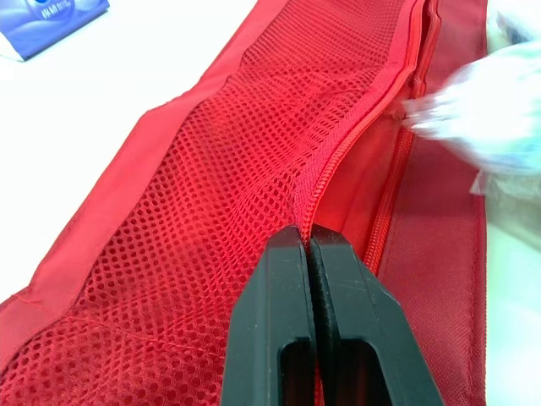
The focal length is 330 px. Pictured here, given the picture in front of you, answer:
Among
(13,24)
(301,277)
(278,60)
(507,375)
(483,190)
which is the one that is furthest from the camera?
(13,24)

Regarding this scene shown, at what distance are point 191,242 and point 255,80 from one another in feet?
0.291

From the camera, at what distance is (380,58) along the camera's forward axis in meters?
0.153

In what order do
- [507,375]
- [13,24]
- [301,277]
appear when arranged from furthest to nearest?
1. [13,24]
2. [507,375]
3. [301,277]

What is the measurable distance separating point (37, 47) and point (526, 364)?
1.391ft

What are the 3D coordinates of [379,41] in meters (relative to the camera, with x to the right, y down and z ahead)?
(0.053, -0.081, 0.161)

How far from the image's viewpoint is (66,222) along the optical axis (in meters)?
0.157

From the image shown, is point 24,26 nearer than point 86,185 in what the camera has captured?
No

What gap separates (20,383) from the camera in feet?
0.312

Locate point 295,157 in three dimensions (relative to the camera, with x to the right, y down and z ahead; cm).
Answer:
(0.9, -1.9, 12.8)

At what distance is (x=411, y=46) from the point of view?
0.505ft

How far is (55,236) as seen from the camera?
0.152 m

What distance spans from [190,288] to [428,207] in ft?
0.298

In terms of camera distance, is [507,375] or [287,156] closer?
[507,375]

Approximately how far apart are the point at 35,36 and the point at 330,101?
1.073 feet

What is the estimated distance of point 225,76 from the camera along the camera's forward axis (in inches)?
6.91

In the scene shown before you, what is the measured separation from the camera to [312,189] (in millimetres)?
93

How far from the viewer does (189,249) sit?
0.391ft

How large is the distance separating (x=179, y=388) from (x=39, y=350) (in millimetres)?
50

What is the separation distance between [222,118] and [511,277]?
130mm

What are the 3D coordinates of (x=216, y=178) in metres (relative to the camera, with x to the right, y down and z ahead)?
(-0.023, -0.011, 0.138)

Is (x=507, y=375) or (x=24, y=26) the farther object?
(x=24, y=26)

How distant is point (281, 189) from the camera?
0.382 ft
